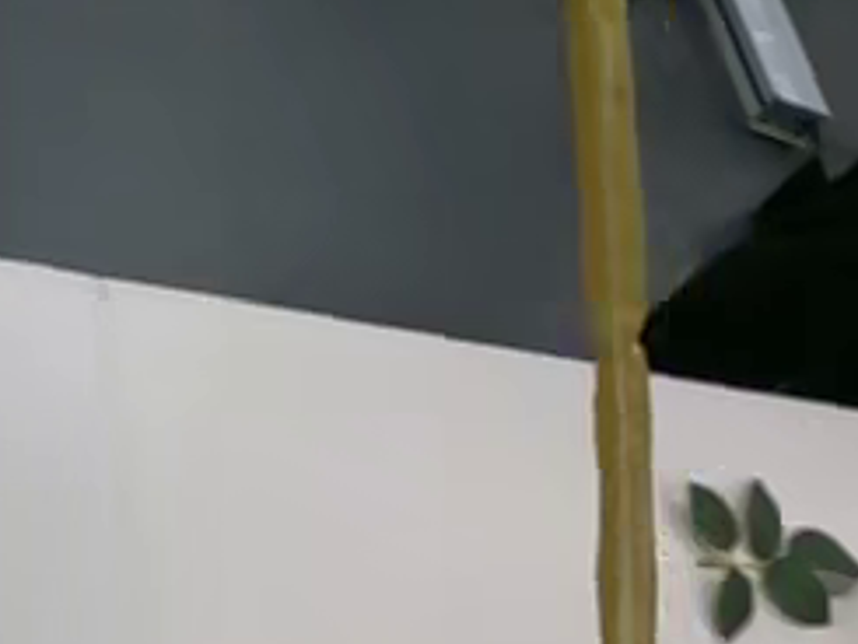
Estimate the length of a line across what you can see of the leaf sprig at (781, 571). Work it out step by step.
Actual size ≈ 8.1 cm
Edges: (766, 489), (790, 620)
Apparent size = sqrt((790 - 766)^2 + (620 - 489)^2) = 133 px
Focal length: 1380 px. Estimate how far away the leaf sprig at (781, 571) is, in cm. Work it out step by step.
Distance from the camera = focal length * actual size / apparent size = 1380 * 8.1 / 133 = 84.0 cm
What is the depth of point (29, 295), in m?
0.557
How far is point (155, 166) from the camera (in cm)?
168.5
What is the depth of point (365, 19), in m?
2.103
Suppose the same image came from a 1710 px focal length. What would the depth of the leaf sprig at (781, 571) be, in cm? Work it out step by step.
Distance from the camera = focal length * actual size / apparent size = 1710 * 8.1 / 133 = 104.1 cm
